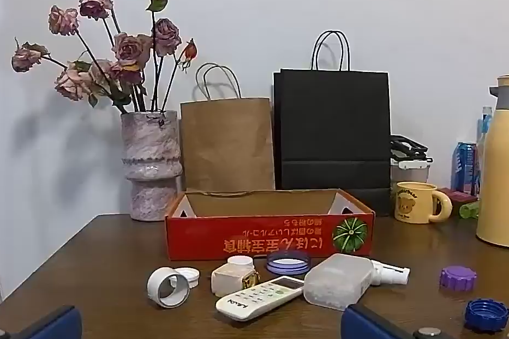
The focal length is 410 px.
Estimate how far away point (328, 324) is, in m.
0.42
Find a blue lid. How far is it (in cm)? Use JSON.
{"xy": [485, 315], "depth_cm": 35.2}
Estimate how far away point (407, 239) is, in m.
0.69
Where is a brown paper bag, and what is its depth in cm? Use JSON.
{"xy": [225, 135], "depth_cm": 90.1}
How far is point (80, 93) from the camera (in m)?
0.74
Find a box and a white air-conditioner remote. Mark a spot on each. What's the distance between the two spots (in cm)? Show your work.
Box: at (316, 221), depth ~ 60.9 cm
White air-conditioner remote: at (252, 302), depth ~ 43.0 cm
Difference in the image plane ~ 14.1 cm
Depth difference = 60.9 - 43.0 = 17.9 cm
Distance = sqrt(difference in the image plane**2 + depth difference**2) = sqrt(14.1**2 + 17.9**2) = 22.8 cm
